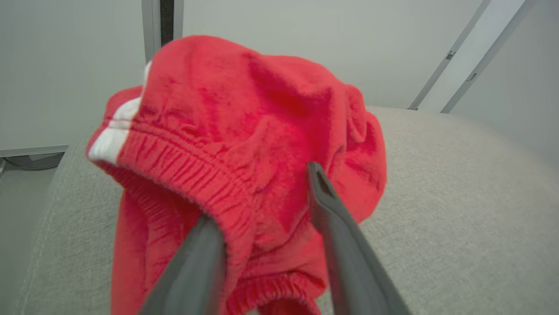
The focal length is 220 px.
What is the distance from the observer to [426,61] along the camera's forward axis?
34.19 inches

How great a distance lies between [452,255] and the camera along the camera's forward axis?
174mm

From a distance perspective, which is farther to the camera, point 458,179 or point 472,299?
point 458,179

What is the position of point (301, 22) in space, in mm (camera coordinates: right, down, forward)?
(62, -347, 549)

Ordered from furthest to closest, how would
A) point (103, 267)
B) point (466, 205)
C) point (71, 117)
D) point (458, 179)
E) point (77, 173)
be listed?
point (71, 117) → point (458, 179) → point (466, 205) → point (77, 173) → point (103, 267)

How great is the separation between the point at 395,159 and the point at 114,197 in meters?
0.30

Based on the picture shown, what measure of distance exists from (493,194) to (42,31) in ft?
2.47

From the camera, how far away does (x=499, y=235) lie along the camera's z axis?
208mm

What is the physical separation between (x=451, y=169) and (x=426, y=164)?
1.65 inches

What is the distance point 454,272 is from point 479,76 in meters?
0.87

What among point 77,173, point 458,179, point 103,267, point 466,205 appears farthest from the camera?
point 458,179

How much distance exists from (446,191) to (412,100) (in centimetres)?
97.8

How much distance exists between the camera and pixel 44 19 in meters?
0.34

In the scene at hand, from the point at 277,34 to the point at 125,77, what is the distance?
373mm

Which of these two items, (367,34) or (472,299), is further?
(367,34)

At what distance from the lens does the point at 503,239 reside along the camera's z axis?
0.20 metres

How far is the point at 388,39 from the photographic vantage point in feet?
2.31

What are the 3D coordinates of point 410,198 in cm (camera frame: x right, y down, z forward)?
(13.7, 4.3, 21.7)

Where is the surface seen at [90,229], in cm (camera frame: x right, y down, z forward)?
(-12.6, 4.9, 14.1)

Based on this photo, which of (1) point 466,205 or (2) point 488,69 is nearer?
(1) point 466,205

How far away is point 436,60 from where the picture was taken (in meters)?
0.90

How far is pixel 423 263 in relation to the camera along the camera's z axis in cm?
16.2

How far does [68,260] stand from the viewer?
0.13 m
